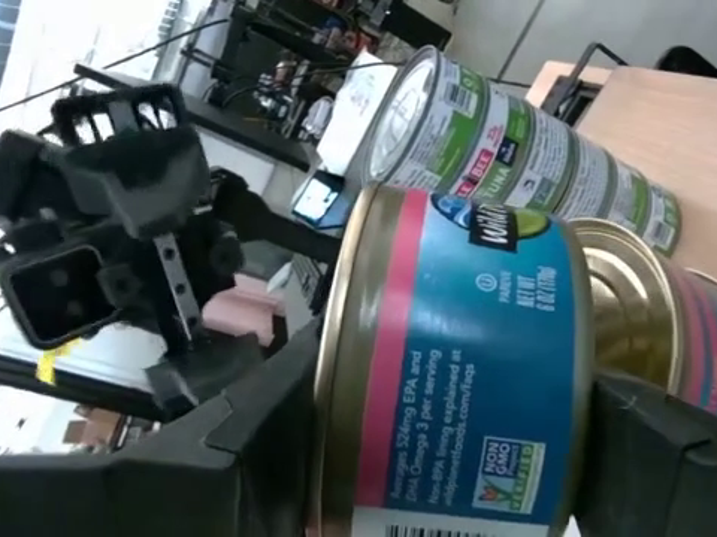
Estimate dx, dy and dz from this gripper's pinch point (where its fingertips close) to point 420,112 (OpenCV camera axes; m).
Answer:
(0.014, -0.095, 0.127)

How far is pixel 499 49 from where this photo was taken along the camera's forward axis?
305.2 centimetres

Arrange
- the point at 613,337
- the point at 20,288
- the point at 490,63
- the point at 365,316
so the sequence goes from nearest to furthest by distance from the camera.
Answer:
1. the point at 365,316
2. the point at 613,337
3. the point at 20,288
4. the point at 490,63

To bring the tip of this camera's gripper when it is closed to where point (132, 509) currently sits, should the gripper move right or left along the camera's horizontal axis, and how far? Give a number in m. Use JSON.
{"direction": "left", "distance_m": 0.036}

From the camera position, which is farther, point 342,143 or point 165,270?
point 342,143

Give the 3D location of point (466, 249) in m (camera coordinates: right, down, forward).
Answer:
(0.020, -0.003, 0.089)

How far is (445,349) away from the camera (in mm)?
80

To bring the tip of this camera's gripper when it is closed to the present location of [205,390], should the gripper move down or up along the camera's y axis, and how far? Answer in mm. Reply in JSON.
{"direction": "down", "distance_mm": 34}

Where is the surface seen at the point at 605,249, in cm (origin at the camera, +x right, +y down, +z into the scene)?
(7.1, -0.5, 13.5)

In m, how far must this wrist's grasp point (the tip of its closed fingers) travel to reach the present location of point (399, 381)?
0.030

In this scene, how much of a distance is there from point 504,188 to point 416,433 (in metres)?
0.197

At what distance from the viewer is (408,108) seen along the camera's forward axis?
25.5cm

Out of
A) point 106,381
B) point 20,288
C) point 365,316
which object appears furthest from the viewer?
point 106,381

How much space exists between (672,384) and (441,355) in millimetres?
66

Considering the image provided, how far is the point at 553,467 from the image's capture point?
0.079 metres

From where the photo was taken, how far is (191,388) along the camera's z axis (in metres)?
0.212

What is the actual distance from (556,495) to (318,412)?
4.3cm

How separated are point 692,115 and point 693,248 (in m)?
0.101

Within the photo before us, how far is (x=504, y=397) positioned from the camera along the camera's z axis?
0.078 meters

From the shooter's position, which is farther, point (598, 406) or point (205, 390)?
point (205, 390)

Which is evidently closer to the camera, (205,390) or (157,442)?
(157,442)

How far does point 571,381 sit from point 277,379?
49 millimetres

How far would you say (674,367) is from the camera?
0.108 m

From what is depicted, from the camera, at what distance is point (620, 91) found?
0.387 metres

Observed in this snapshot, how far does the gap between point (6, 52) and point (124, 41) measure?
0.753 metres

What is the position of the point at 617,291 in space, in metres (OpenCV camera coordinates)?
(0.070, 0.006, 0.126)

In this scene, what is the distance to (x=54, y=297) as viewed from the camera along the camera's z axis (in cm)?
25.3
